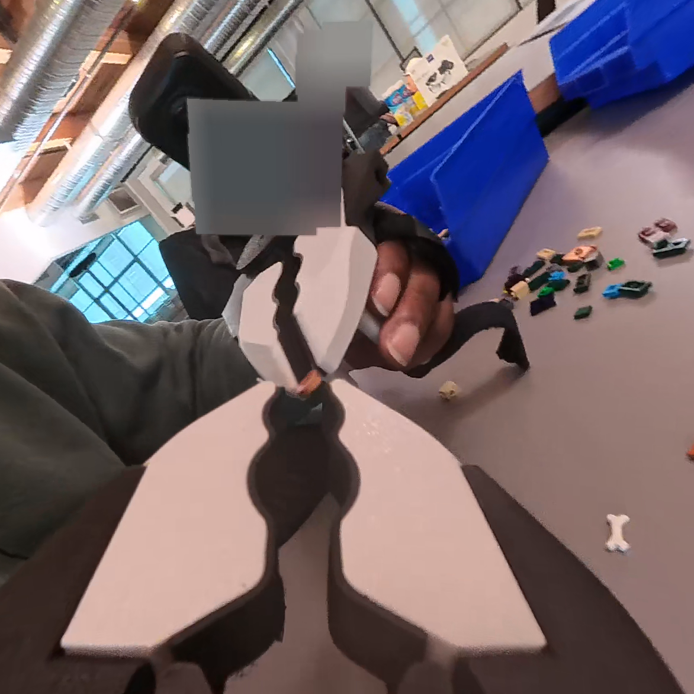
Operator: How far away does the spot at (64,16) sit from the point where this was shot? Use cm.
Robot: 329.2 centimetres.
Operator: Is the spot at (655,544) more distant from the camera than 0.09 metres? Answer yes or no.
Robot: Yes.
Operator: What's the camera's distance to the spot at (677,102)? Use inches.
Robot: 20.0 inches.
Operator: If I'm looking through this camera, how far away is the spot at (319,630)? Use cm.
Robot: 21.7 centimetres.
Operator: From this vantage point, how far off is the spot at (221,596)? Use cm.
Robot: 6.3 centimetres.
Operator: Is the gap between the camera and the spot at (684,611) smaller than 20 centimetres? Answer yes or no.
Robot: Yes.
